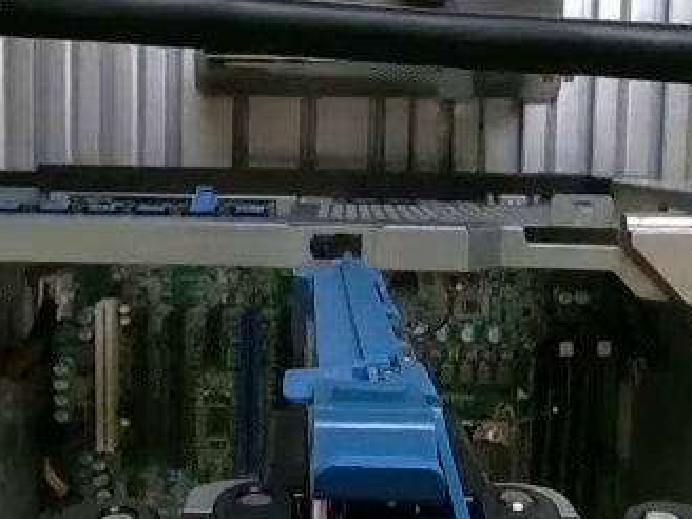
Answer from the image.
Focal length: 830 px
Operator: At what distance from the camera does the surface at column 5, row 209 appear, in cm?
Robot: From the viewpoint of this photo, the surface at column 5, row 209 is 33.5 cm away.
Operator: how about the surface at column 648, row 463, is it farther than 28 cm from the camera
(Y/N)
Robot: Y
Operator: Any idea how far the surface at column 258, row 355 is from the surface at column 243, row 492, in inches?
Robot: Taking depth into account, the surface at column 258, row 355 and the surface at column 243, row 492 are 14.3 in apart.
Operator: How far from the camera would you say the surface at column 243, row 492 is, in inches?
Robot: The surface at column 243, row 492 lies at roughly 4.5 in from the camera.
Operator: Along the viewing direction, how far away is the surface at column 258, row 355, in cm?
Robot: From the viewpoint of this photo, the surface at column 258, row 355 is 47.3 cm away.
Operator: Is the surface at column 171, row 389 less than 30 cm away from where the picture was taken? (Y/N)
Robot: N
